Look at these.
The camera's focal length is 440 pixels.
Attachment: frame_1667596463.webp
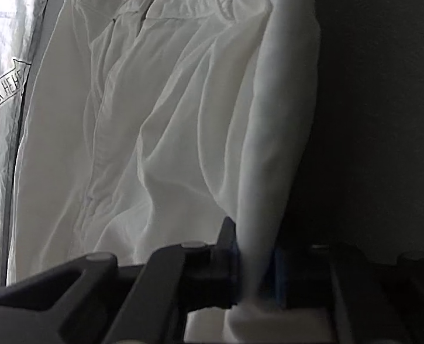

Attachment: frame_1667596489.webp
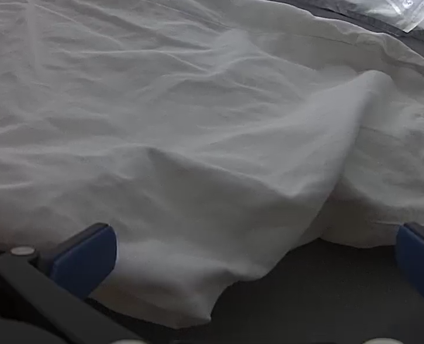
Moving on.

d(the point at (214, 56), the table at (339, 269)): 19.6 centimeters
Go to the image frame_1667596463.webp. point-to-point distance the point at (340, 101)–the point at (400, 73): 2.5 centimeters
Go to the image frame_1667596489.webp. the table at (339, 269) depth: 26.3 centimeters
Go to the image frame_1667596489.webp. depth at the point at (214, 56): 34.9 centimeters
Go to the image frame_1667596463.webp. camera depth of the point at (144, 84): 22.9 centimeters
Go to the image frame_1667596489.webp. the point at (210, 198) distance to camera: 21.6 centimeters
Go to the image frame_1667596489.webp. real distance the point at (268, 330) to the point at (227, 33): 27.2 centimeters
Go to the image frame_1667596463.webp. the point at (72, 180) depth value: 30.2 centimeters
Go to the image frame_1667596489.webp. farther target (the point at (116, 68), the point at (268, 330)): the point at (116, 68)
